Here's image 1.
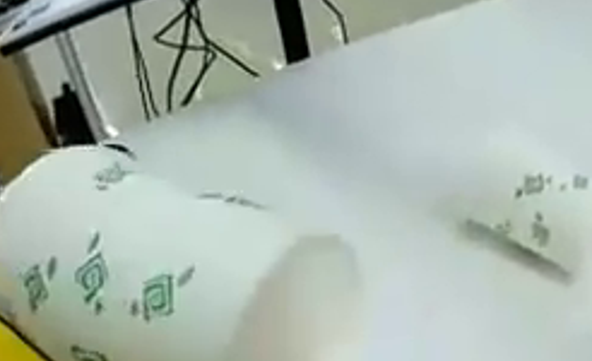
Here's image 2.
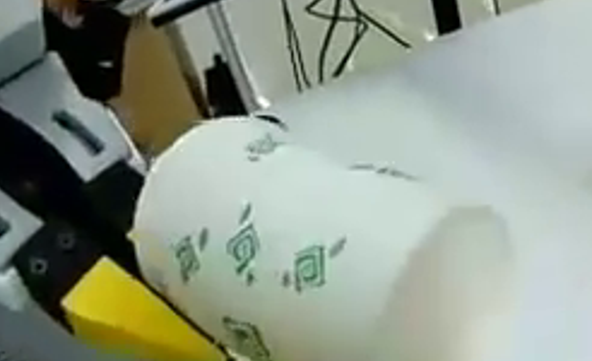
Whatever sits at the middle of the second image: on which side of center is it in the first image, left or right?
Left.
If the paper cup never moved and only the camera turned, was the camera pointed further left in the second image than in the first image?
Yes.
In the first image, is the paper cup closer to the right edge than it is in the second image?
No.
